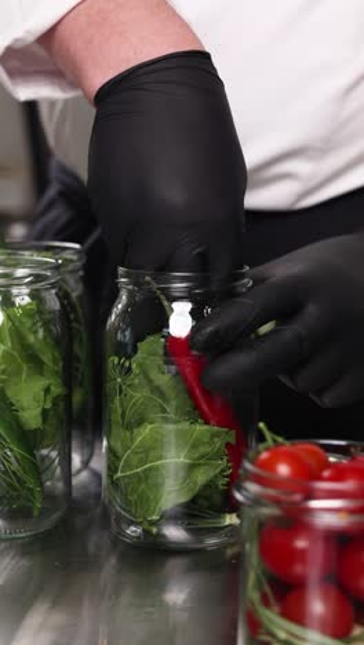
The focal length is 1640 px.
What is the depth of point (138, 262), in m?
1.063
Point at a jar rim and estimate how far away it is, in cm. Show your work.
Position in the image: (173, 277)
Edge pixels: (116, 279), (246, 277)
Size in the image = sqrt((246 - 116)**2 + (279 - 277)**2) = 130 px
Actual size ~ 8.2 cm
Distance = focal length * actual size / size in the image = 1640 * 8.2 / 130 = 103.4 cm
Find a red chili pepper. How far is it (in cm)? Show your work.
Position in the image: (207, 398)
Edge pixels: (170, 335), (237, 478)
Size in the image = sqrt((237 - 170)**2 + (478 - 335)**2) = 158 px
Actual size ~ 9.8 cm
Distance = focal length * actual size / size in the image = 1640 * 9.8 / 158 = 101.7 cm
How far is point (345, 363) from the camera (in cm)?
104.3
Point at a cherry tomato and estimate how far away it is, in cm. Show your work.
Position in the image: (297, 553)
Edge pixels: (259, 543), (334, 561)
Size in the image = sqrt((334 - 259)**2 + (561 - 543)**2) = 77 px
Actual size ~ 3.8 cm
Distance = focal length * actual size / size in the image = 1640 * 3.8 / 77 = 80.9 cm
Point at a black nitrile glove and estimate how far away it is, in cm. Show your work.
Position in the image: (168, 167)
Edge pixels: (155, 59), (179, 269)
Size in the image = sqrt((179 - 155)**2 + (269 - 59)**2) = 211 px
Actual size ~ 13.6 cm
Distance = focal length * actual size / size in the image = 1640 * 13.6 / 211 = 105.7 cm
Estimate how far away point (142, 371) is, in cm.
102.8
